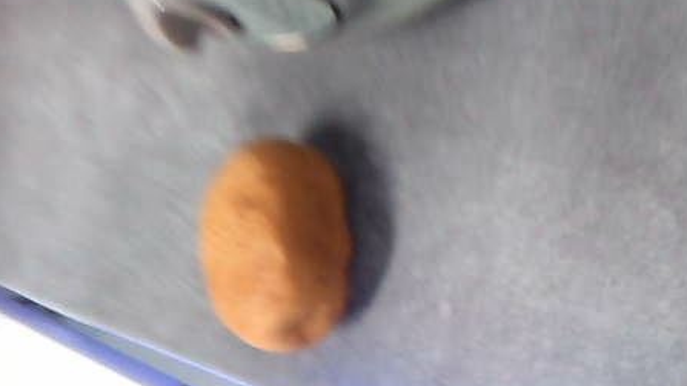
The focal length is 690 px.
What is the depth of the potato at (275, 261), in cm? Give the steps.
Physical size ≈ 9.2 cm
Endpoints: (275, 139), (275, 351)
Size in pixels = 351 - 139 = 212 px
Depth = focal length × physical size / size in pixels = 690 × 9.2 / 212 = 29.9 cm
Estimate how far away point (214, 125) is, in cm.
36.0
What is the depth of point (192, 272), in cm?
37.0
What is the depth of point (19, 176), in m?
0.440
